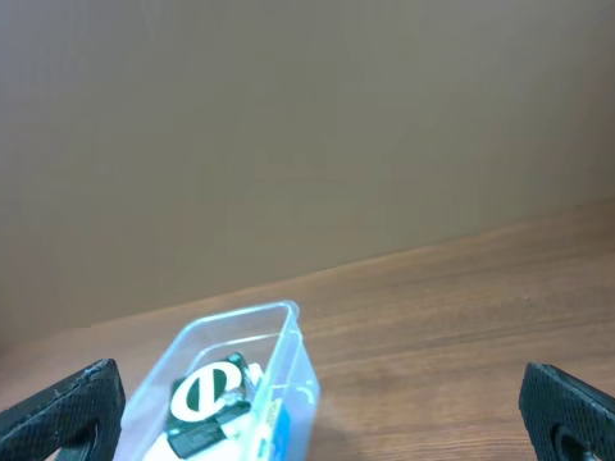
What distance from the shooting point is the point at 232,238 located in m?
0.681

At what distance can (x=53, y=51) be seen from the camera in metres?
0.591

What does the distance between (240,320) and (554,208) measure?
17.90 inches

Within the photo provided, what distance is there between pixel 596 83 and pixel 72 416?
0.609 m

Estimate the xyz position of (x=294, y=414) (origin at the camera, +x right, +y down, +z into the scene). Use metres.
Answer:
(-0.011, 0.156, 0.354)

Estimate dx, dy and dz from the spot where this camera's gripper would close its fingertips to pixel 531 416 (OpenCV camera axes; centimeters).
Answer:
(4.4, 0.7, -0.5)

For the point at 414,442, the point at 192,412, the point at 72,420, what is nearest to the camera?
the point at 72,420

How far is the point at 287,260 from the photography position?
2.234 feet

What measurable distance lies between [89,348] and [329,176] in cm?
50.9

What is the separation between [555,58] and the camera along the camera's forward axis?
1.580 ft

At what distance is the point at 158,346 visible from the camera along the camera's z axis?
64.8 cm

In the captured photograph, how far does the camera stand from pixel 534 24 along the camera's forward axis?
47.0 centimetres

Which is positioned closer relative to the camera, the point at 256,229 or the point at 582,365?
the point at 582,365

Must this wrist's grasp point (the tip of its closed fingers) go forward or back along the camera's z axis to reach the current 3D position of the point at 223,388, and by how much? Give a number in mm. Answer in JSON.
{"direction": "forward", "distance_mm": 225}

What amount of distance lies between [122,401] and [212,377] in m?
0.251

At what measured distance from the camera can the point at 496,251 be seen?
541mm

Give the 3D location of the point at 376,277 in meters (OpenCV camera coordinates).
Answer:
(0.100, 0.068, 0.598)

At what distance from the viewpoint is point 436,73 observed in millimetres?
515

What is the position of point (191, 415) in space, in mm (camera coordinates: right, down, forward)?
(-83, 134, 306)

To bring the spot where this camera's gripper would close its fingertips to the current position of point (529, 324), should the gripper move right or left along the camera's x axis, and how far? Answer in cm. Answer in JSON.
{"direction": "right", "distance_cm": 21.7}

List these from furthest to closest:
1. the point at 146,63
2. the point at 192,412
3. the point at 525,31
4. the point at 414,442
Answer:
the point at 146,63 > the point at 525,31 > the point at 414,442 > the point at 192,412

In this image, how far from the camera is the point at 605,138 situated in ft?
1.675

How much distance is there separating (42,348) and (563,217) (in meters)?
0.921

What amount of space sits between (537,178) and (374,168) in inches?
8.81

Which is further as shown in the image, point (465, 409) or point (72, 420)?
point (465, 409)

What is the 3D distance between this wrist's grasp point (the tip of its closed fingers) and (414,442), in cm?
28.8

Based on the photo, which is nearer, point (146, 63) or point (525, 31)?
point (525, 31)
